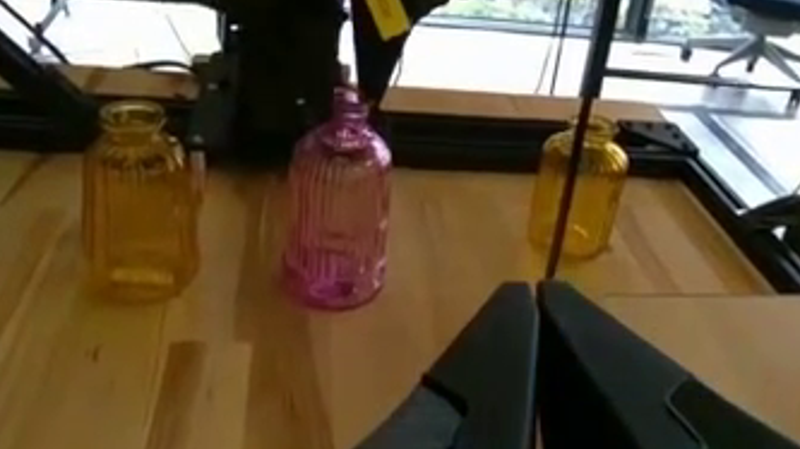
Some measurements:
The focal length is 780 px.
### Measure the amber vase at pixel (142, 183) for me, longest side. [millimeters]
about 115 millimeters

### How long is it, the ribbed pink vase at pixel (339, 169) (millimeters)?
about 134 millimeters

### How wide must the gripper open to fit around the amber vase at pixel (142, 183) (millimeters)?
about 61 millimeters

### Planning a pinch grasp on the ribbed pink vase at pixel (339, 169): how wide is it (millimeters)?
about 57 millimeters

